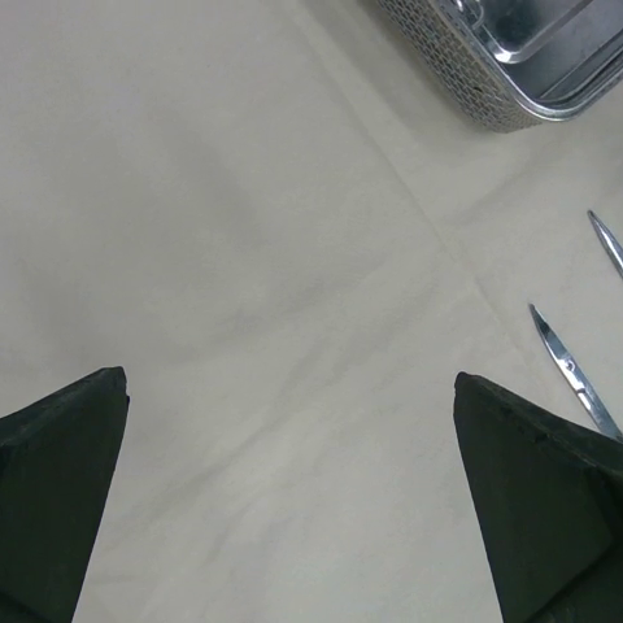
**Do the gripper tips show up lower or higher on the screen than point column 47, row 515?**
Higher.

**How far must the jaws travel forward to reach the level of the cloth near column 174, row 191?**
180 mm.

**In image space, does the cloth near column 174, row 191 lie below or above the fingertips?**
Above.

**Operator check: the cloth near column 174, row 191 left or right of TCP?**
Left.

